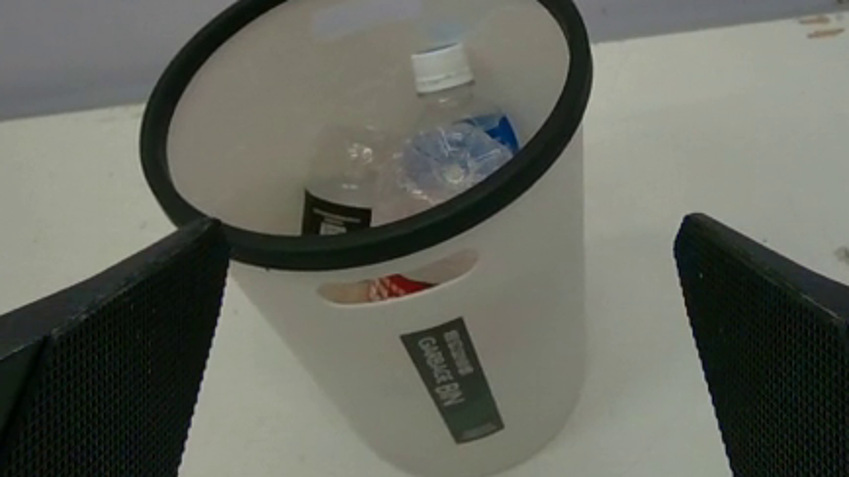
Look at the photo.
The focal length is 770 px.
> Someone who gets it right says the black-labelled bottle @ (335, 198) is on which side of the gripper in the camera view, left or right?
Left
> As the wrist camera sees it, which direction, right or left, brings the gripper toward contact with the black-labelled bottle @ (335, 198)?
Left
